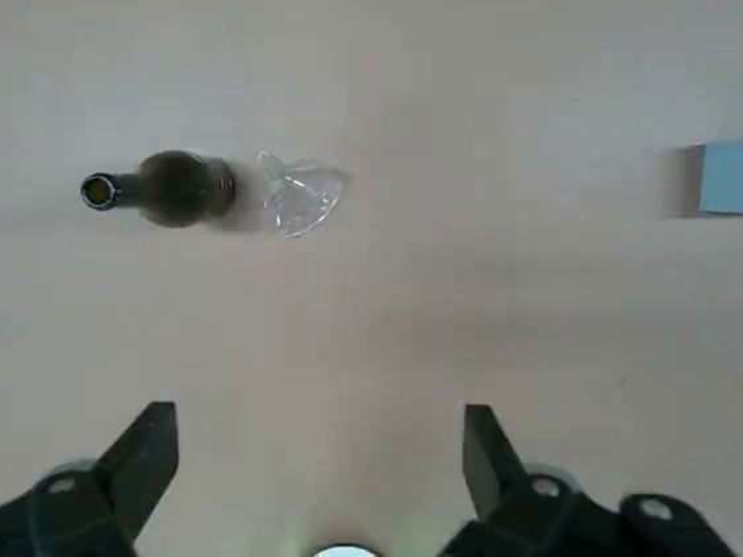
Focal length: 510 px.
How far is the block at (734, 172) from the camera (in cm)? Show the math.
True span ≈ 9.0 cm
Endpoints: (734, 141), (734, 213)
Span in the image = 213 − 141 = 72 px
Depth = focal length × true span / span in the image = 510 × 9.0 / 72 = 63.8 cm
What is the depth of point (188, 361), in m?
0.71
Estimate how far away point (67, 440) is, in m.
0.73
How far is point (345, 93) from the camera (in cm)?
67.1
